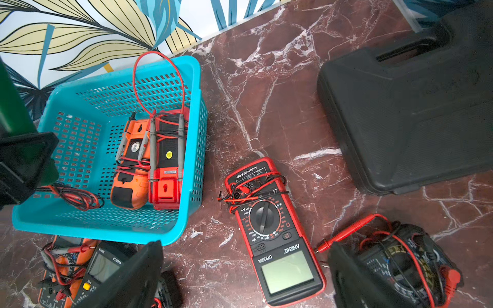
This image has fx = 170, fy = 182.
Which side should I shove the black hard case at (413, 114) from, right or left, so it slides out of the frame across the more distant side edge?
right
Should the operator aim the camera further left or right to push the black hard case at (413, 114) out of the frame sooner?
left
